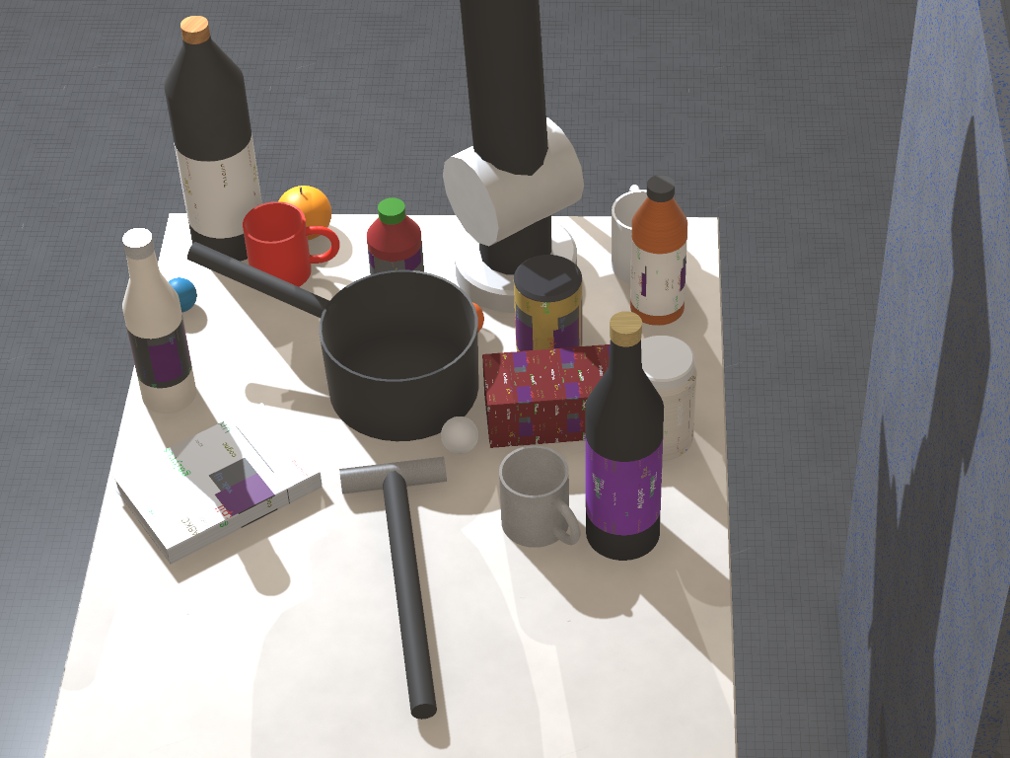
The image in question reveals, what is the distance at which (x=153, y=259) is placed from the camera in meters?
2.215

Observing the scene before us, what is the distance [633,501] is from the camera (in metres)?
2.120

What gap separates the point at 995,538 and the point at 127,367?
1.950 meters

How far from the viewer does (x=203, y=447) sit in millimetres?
2278

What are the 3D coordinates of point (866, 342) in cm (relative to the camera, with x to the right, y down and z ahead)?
(57.9, -5.8, 344.7)

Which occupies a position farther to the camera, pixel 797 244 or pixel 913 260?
pixel 797 244

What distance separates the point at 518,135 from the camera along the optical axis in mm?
2294

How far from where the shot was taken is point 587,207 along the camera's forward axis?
3694mm

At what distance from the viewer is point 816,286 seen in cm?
354.1

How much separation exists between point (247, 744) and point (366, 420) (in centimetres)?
40.6

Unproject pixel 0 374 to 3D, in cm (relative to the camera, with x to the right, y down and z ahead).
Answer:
(-81.0, -0.7, 345.6)

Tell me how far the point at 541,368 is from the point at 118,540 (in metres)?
0.477

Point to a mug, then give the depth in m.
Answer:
(537, 497), 2.144 m

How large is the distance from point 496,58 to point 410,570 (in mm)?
535

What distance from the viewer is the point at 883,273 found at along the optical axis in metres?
2.597

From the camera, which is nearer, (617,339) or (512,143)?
(617,339)

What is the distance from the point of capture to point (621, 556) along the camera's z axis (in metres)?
2.179
